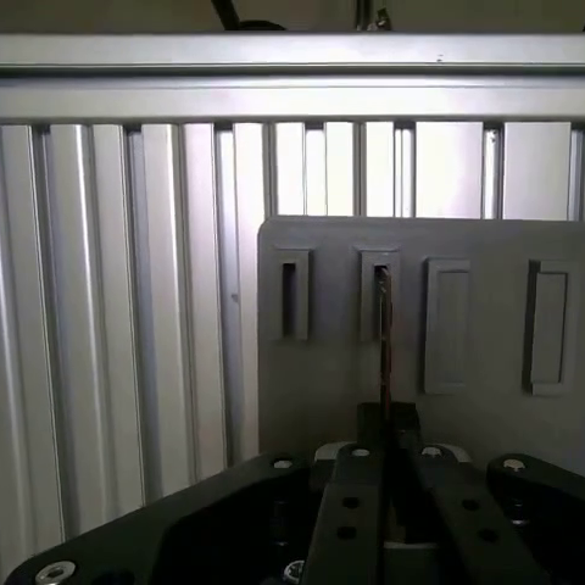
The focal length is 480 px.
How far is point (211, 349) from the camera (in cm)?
22.0
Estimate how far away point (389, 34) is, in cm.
20.6
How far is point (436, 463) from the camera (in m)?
0.111
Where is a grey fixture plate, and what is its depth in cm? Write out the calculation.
Location: (511, 358)
Endpoints: (484, 463), (490, 220)
Size in the image = √((490 − 484)² + (463 − 220)²) = 243 px
Actual size ≈ 11.0 cm
Depth = focal length × actual size ÷ size in the image = 480 × 11.0 ÷ 243 = 21.7 cm
